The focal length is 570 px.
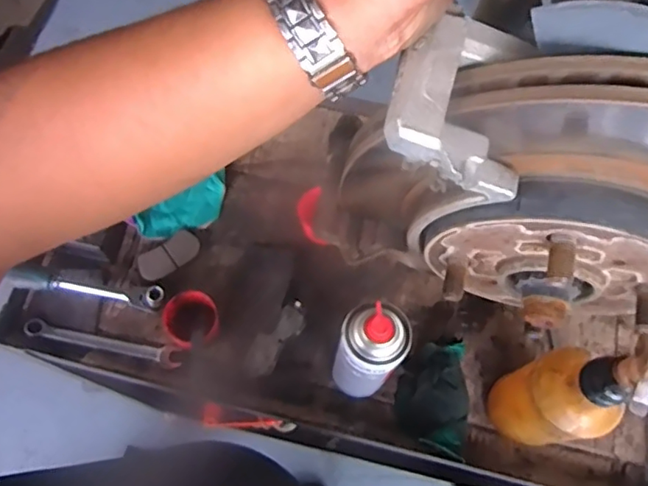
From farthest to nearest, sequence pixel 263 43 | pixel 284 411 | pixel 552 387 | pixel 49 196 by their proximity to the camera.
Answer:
pixel 284 411 → pixel 552 387 → pixel 49 196 → pixel 263 43

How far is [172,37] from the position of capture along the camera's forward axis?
236mm

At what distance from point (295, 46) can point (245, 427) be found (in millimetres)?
1231

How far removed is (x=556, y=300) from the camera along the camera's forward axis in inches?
12.40

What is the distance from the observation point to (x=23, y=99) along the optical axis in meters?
0.24

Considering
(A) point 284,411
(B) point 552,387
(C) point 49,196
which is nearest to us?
(C) point 49,196

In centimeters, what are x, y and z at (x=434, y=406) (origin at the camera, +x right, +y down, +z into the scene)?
(13.1, 19.6, 68.9)

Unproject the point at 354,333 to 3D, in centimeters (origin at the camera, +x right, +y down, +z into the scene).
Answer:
(2.9, 8.7, 54.3)

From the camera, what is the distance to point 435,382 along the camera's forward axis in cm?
69.8

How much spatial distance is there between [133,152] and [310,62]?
0.09 metres

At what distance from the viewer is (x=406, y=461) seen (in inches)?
53.80

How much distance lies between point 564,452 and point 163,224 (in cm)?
58.6

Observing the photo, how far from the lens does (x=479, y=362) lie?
2.404ft

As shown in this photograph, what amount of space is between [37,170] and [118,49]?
6.7 cm

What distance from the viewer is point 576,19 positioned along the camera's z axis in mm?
237

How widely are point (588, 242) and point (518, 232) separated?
3.3 centimetres

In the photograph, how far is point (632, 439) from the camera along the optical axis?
69.8 centimetres

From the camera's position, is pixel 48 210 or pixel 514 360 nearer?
pixel 48 210

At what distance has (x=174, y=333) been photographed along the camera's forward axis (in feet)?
2.28

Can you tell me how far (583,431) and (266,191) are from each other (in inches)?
19.75

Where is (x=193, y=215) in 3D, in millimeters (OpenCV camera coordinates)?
(-186, -39, 794)

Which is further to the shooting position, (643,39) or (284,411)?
(284,411)

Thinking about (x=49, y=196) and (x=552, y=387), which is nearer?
(x=49, y=196)
